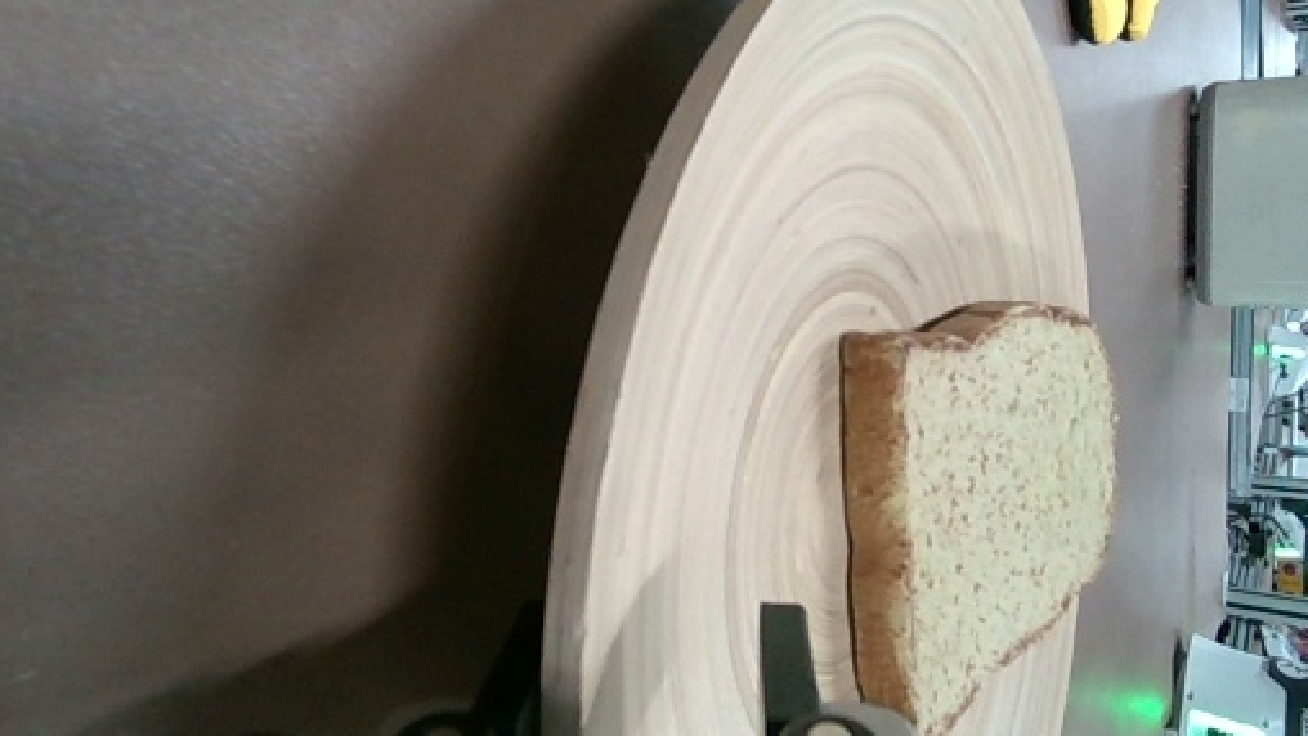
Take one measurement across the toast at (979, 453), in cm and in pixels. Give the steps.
Real span: about 11.4 cm
Edges: (973, 303), (989, 679)
Span in pixels = sqrt((989 - 973)^2 + (679 - 303)^2) = 376 px
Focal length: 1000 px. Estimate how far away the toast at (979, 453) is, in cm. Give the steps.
Depth = focal length * real span / span in pixels = 1000 * 11.4 / 376 = 30.3 cm
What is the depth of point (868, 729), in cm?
12.1
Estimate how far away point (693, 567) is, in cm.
19.6
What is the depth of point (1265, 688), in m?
1.094
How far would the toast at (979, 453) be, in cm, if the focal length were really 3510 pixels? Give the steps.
Depth = focal length * real span / span in pixels = 3510 * 11.4 / 376 = 106.4 cm
